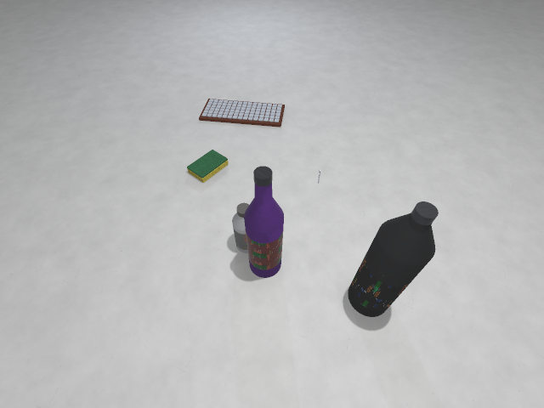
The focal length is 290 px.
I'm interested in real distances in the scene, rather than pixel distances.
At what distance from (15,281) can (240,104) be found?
850 mm

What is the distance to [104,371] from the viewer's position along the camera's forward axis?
54.3 cm

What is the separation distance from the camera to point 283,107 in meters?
1.089

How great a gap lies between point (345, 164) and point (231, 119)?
438 mm

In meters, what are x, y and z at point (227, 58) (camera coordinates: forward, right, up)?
(1.381, -0.214, 0.699)

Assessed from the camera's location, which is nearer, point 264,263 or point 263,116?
point 264,263

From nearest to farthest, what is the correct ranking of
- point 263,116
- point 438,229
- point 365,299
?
point 365,299 < point 438,229 < point 263,116

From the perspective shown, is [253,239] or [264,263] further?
[264,263]

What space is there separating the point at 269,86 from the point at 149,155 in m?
0.585

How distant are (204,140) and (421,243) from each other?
30.36 inches

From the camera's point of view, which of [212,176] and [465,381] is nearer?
[465,381]

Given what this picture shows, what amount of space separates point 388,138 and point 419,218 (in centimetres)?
67.9

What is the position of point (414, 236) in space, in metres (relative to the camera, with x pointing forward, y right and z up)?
(0.414, 0.205, -0.047)

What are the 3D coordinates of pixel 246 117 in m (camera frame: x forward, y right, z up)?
(1.041, -0.094, 0.312)

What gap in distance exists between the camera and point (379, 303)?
550 mm

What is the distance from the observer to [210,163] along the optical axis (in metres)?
0.872

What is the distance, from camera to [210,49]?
1.440m

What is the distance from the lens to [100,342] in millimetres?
576

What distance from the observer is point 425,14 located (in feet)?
5.808

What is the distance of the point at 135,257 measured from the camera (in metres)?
0.697

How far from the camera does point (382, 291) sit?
0.513 m

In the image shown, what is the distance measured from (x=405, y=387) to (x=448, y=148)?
76.2 cm

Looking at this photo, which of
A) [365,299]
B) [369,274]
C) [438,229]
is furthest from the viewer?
[438,229]
